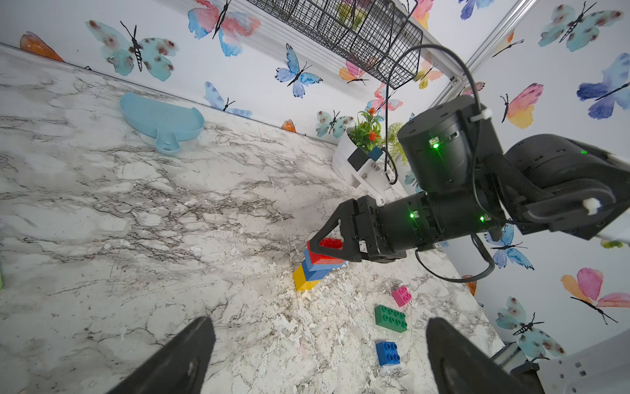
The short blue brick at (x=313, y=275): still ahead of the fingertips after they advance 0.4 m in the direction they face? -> Nope.
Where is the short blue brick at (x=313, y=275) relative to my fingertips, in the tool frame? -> Left by 0.6 cm, down by 16.2 cm, forward by 19.3 cm.
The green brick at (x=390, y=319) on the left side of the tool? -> Nope.
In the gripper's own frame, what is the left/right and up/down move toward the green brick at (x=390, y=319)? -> Right by 14.2 cm, down by 29.8 cm.
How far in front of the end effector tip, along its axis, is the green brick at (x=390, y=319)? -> 22.4 cm.
